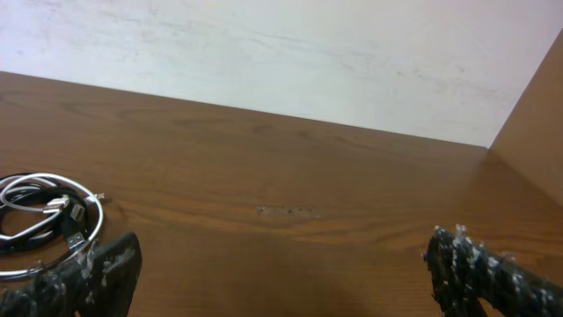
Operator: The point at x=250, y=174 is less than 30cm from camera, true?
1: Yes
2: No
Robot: 2: No
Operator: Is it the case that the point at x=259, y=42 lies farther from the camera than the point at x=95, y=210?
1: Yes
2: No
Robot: 1: Yes
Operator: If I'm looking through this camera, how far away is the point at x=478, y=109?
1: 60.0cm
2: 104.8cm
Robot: 1: 60.0cm
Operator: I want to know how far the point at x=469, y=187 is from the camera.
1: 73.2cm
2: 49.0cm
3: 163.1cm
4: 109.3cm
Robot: 2: 49.0cm
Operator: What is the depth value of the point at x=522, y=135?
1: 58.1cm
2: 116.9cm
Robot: 1: 58.1cm
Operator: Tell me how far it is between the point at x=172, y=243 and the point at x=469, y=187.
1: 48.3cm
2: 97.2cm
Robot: 1: 48.3cm
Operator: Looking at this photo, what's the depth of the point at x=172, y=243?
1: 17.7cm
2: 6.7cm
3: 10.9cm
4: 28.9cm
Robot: 4: 28.9cm
